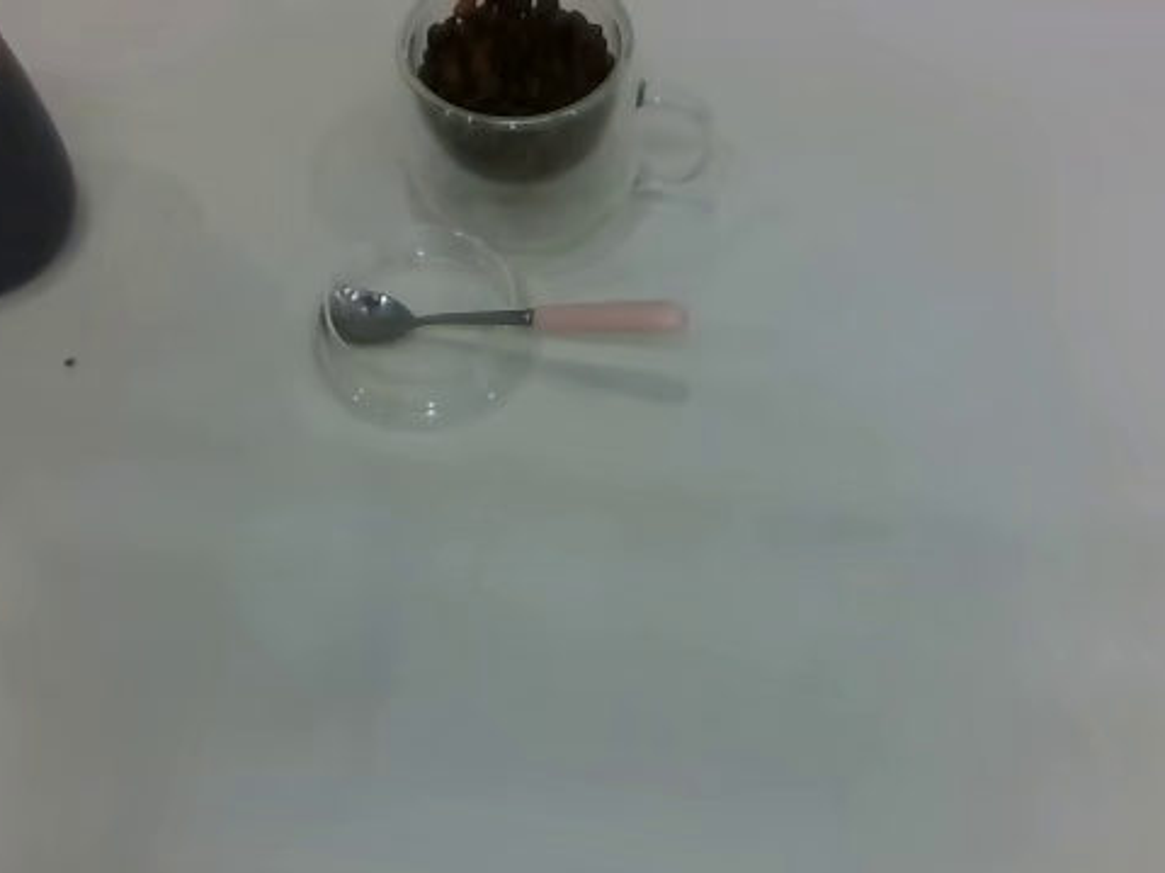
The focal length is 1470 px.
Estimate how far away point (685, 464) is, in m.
0.54
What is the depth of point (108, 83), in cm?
63.9
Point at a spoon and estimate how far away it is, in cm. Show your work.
Location: (365, 316)
Edges: (330, 315), (682, 331)
Span in pixels = √((682 − 330)² + (331 − 315)²) = 352 px
Real span ≈ 13.7 cm
Distance from the camera = focal length × real span / span in pixels = 1470 × 13.7 / 352 = 57.2 cm
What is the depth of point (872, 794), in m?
0.48
